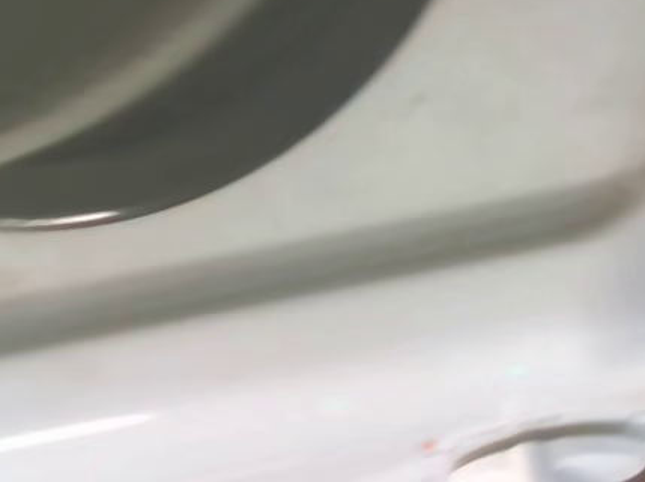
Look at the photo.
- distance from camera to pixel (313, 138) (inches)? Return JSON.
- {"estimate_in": 7.3}
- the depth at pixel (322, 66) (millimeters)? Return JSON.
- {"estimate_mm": 184}
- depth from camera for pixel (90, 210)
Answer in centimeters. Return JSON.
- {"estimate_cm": 19.0}
